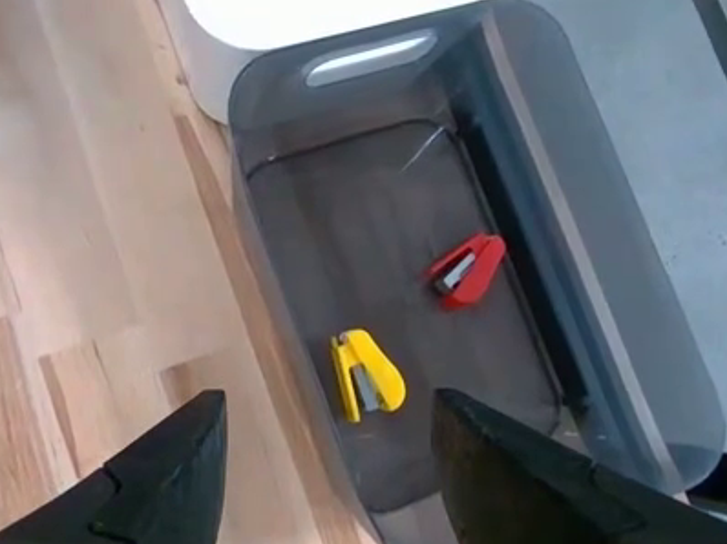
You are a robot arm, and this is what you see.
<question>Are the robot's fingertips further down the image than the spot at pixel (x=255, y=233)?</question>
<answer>Yep.</answer>
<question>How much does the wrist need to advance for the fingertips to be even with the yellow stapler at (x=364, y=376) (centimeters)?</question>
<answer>Approx. 13.5 centimeters.</answer>
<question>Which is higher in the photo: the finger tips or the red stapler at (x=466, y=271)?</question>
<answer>The red stapler at (x=466, y=271).</answer>
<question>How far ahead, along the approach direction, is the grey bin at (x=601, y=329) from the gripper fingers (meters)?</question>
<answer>Approx. 0.155 meters.</answer>
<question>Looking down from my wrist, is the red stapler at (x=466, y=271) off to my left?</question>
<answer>Nope.</answer>
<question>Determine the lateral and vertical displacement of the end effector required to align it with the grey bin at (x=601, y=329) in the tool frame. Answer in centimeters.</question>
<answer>Right: 13.7 centimeters, down: 4.8 centimeters.</answer>
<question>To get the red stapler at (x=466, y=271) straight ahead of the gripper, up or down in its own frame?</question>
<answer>Down.</answer>
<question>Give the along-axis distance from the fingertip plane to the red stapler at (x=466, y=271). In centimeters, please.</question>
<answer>Approx. 16.7 centimeters.</answer>
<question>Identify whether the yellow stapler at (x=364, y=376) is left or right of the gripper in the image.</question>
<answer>Right.</answer>
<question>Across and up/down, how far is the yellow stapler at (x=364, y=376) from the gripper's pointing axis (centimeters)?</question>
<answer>Right: 2.5 centimeters, down: 6.2 centimeters.</answer>
